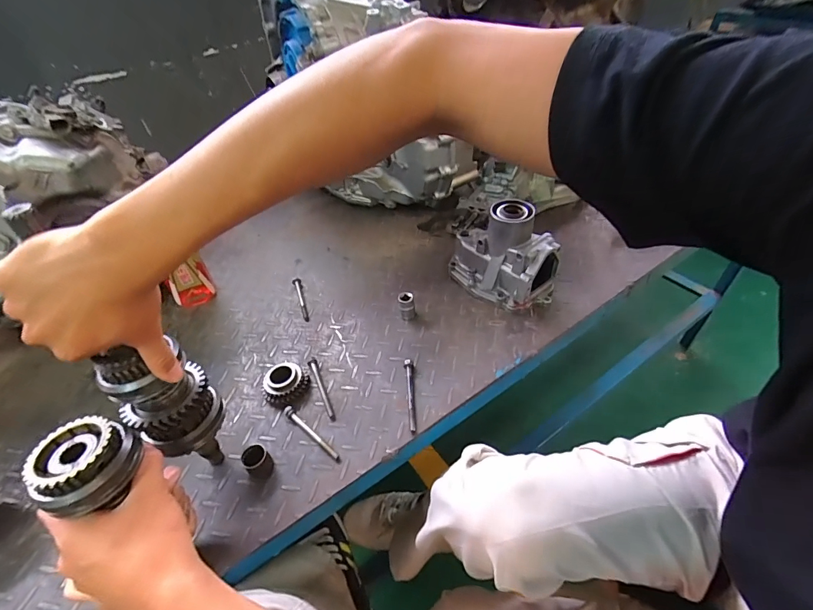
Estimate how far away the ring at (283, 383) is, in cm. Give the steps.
Endpoints: (261, 382), (310, 382)
Real span ≈ 6.6 cm
Span in pixels = 310 − 261 = 49 px
Focal length ≈ 390 px
Depth = focal length × real span ÷ span in pixels = 390 × 6.6 ÷ 49 = 52.5 cm
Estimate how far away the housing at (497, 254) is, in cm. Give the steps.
Endpoints: (448, 264), (559, 263)
Real span ≈ 17.3 cm
Span in pixels = √((559 − 448)² + (264 − 263)²) = 111 px
Depth = focal length × real span ÷ span in pixels = 390 × 17.3 ÷ 111 = 60.8 cm
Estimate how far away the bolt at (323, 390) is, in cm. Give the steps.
Endpoints: (310, 358), (335, 420)
Real span ≈ 9.0 cm
Span in pixels = √((335 − 310)² + (420 − 358)²) = 67 px
Depth = focal length × real span ÷ span in pixels = 390 × 9.0 ÷ 67 = 52.4 cm
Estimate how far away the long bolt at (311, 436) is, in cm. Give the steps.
Endpoints: (285, 408), (339, 462)
Real span ≈ 9.5 cm
Span in pixels = √((339 − 285)² + (462 − 408)²) = 76 px
Depth = focal length × real span ÷ span in pixels = 390 × 9.5 ÷ 76 = 48.8 cm
